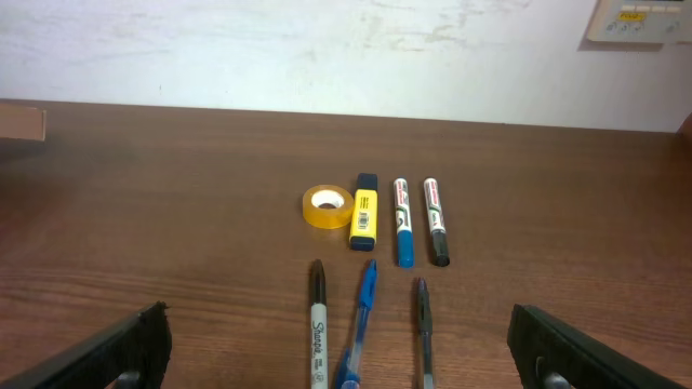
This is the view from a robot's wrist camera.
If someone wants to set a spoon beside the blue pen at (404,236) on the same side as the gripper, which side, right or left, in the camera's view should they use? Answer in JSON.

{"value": "left"}

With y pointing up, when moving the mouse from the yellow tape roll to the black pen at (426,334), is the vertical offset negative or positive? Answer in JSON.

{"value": "negative"}

